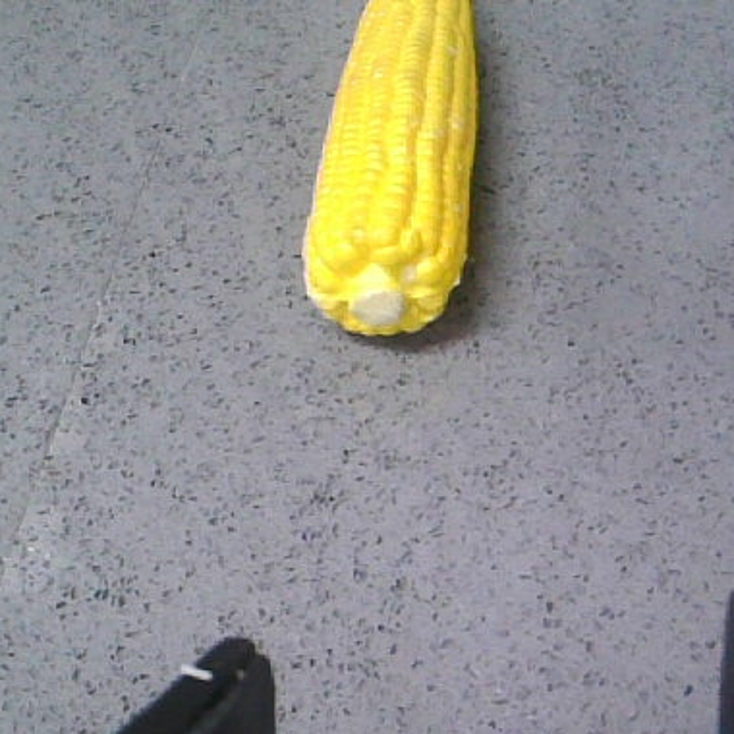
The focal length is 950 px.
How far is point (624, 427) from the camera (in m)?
0.285
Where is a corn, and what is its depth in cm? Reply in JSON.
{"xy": [389, 217], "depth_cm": 26.8}
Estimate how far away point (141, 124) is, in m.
0.359
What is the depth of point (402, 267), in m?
0.270
